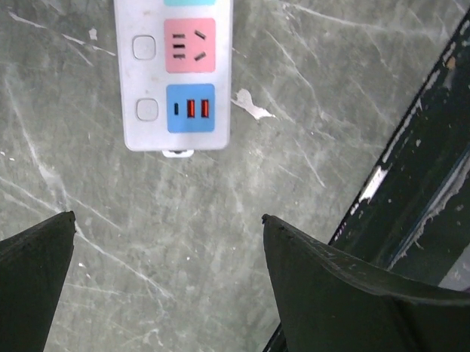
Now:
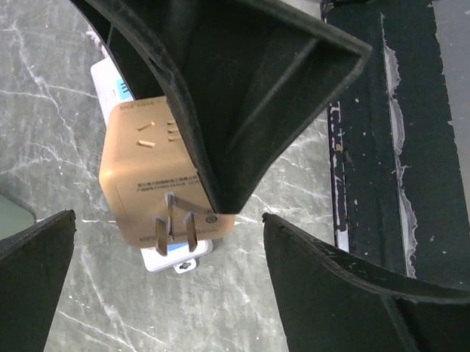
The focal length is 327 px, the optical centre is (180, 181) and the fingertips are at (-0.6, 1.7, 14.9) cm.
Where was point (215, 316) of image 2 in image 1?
[194, 215]
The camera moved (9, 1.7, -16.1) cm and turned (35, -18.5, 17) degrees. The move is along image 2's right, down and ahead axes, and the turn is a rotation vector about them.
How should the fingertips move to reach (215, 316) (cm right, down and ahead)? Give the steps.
In image 1: (194, 215)
Lens distortion: small
With the camera's turn undone = (194, 215) rotated by (-35, 18.5, -17) degrees = (384, 449)
Disparity in x = 384 - 215 = 169 px
Pixels from centre = 384 - 180 = 204 px
Depth = (focal length × move right - pixels from centre × move ahead) / disparity = (327 × 9 - 204 × (-16.1)) / 169 = (2943 - (-3284.4)) / 169 = 6227.4 / 169 = 36.8 cm
Right of the camera = (x - centre x) × depth / focal length = (215 - 180) × 36.8 / 327 = 3.9 cm
Down from the camera = (y - centre y) × depth / focal length = (316 - 181) × 36.8 / 327 = 15.2 cm
Offset = (right, down, depth) - fingertips = (3.9, 15.2, 36.8) - (-0.6, 1.7, 14.9) = (4.5, 13.5, 21.9) cm
Between the fingers? no
